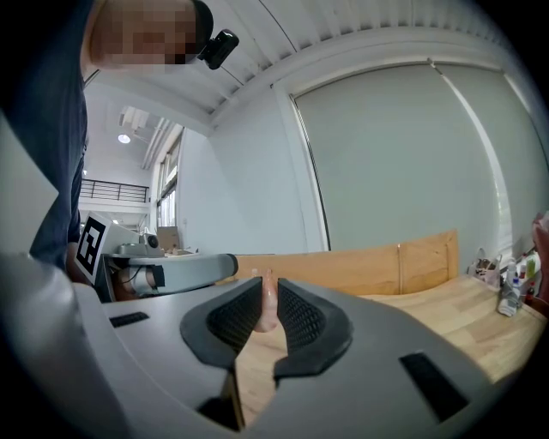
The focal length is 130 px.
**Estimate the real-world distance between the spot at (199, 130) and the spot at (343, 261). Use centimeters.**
225.7 centimeters.

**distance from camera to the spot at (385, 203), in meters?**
0.745 meters.

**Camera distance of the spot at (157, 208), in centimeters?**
451.1 centimeters.

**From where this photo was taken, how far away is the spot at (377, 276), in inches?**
22.3 inches.

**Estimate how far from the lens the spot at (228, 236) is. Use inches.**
51.0 inches.

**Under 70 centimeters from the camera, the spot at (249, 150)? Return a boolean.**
False

